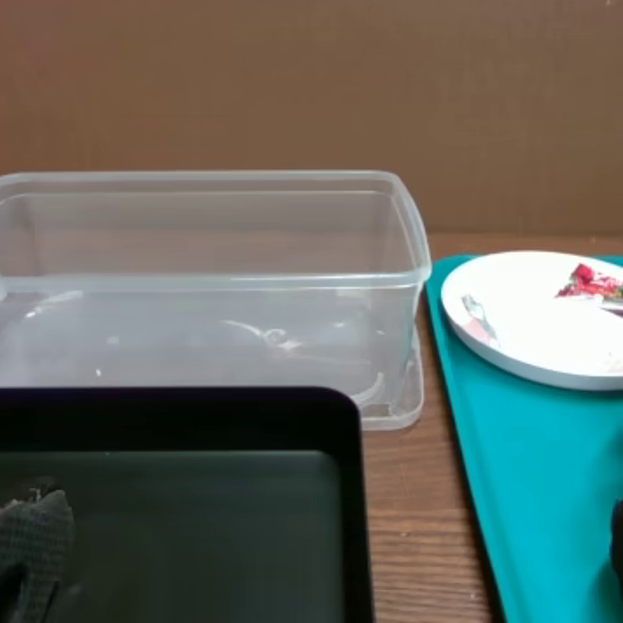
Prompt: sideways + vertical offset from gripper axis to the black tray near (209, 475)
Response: You'd move 7.5 cm left and 14.8 cm down.

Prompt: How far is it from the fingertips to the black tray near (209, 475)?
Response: About 23.9 cm straight-line.

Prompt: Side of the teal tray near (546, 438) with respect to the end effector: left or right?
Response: Going by the photo, right.

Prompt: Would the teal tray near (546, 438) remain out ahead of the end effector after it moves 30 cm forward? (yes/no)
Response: No

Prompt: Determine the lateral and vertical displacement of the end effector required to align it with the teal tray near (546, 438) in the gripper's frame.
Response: It's 12.1 cm right and 14.6 cm down in the gripper's frame.

